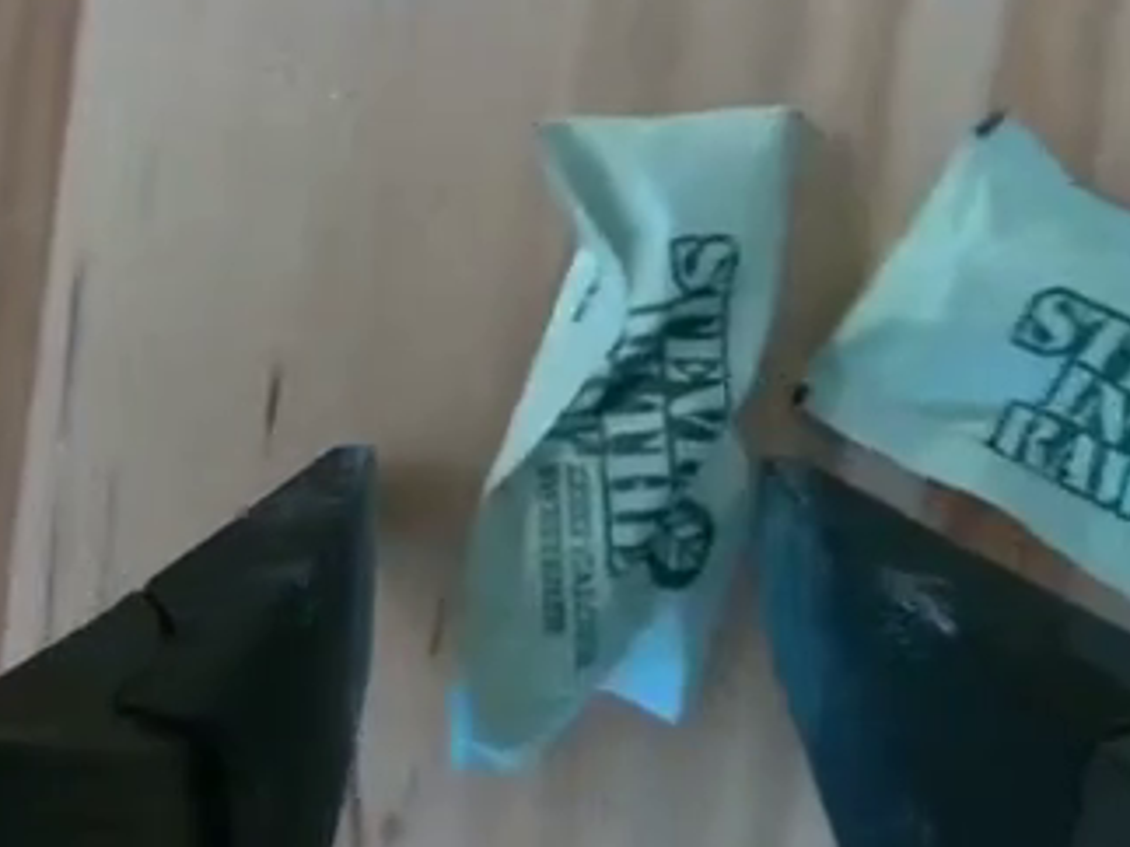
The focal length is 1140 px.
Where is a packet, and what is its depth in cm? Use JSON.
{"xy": [617, 502], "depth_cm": 10.3}
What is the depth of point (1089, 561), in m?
0.106
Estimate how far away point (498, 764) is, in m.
0.110
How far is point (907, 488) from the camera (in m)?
0.109
